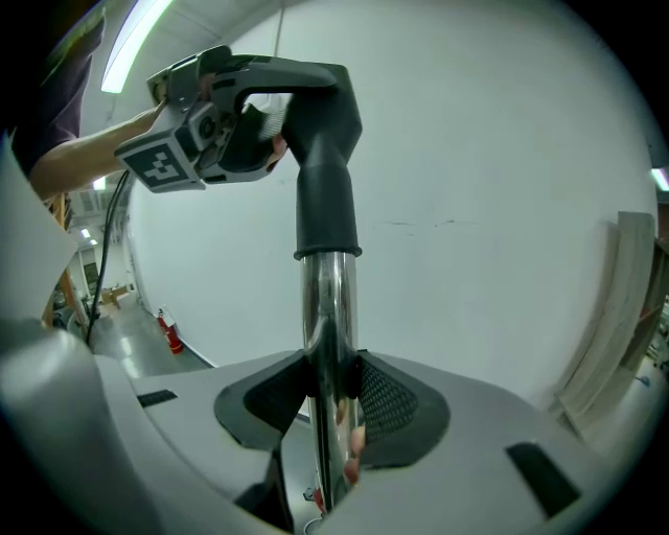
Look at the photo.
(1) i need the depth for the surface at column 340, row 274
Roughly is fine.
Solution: ~9 cm
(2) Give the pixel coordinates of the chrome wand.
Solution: column 326, row 312
